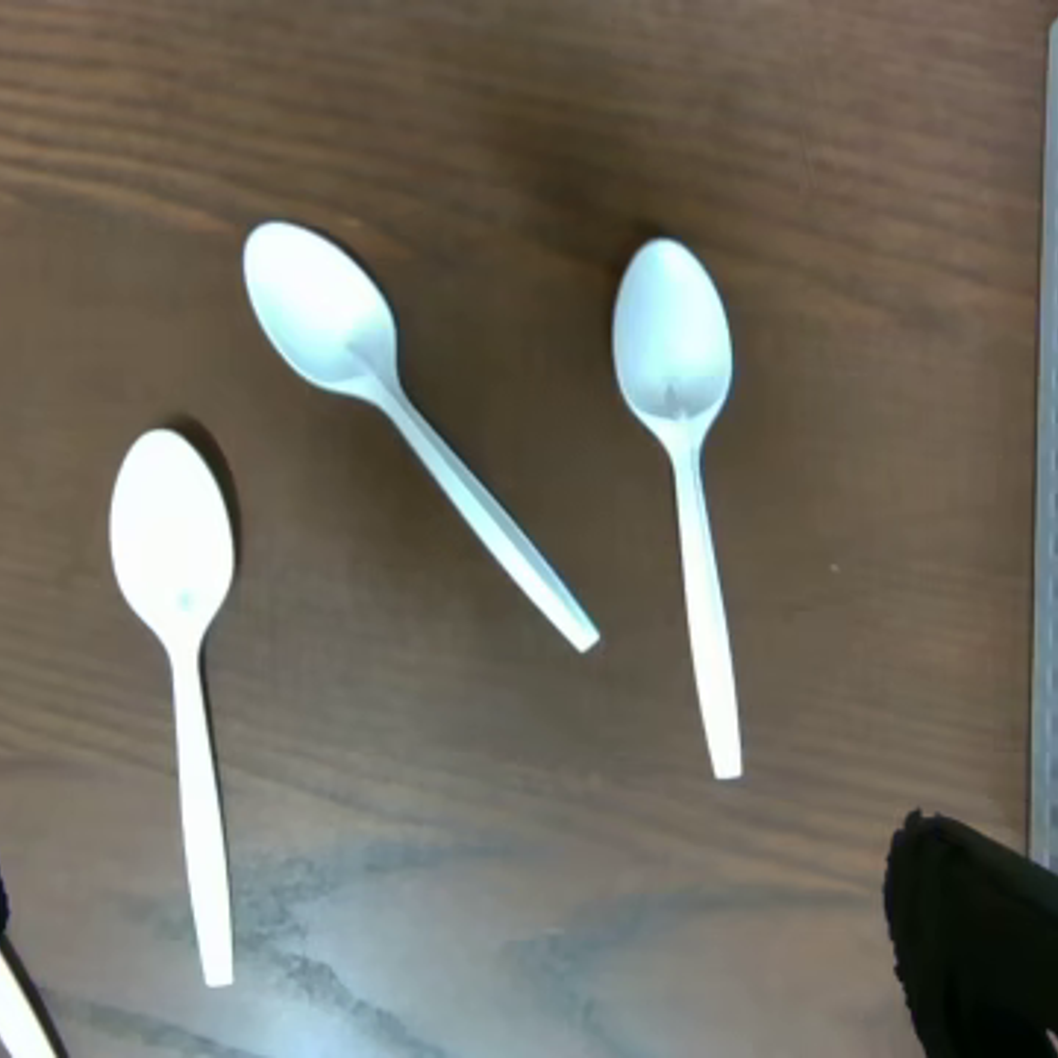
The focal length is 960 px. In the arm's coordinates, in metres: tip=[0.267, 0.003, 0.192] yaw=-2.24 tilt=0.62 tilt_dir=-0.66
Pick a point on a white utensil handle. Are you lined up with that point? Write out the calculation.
White utensil handle: pixel (712, 665)
Where the gripper would land if lowered vertically: (427, 749)
Offset right in the picture ≈ 0.089 m
Offset up in the picture ≈ 0.027 m
Picture right, in the arm's axes = (cos(yaw), sin(yaw)) = (cos(-2.24), sin(-2.24)) = (-0.620, -0.784)
Picture up, in the arm's axes = (-sin(yaw), cos(yaw)) = (0.784, -0.620)
Move = offset right × picture right + offset up × picture up = 0.089 × (-0.620, -0.784) + 0.027 × (0.784, -0.620) = (-0.034, -0.087) m
New position = tip + move = (0.267, 0.003) + (-0.034, -0.087) = (0.233, -0.084) m
Length of the move = √((-0.034)² + (-0.087)²) = 0.093 m
Lined up (within 0.02 m)? 0.093 ≥ 0.02, so no
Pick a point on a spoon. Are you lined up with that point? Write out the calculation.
Spoon: pixel (321, 310)
Where the gripper would land if lowered vertically: (427, 749)
Offset right in the picture ≈ -0.035 m
Offset up in the picture ≈ 0.138 m
Picture right, in the arm's axes = (cos(yaw), sin(yaw)) = (cos(-2.24), sin(-2.24)) = (-0.620, -0.784)
Picture up, in the arm's axes = (-sin(yaw), cos(yaw)) = (0.784, -0.620)
Move = offset right × picture right + offset up × picture up = -0.035 × (-0.620, -0.784) + 0.138 × (0.784, -0.620) = (0.130, -0.058) m
New position = tip + move = (0.267, 0.003) + (0.130, -0.058) = (0.397, -0.055) m
Length of the move = √(0.130² + (-0.058)²) = 0.142 m
Lined up (within 0.02 m)? 0.142 ≥ 0.02, so no
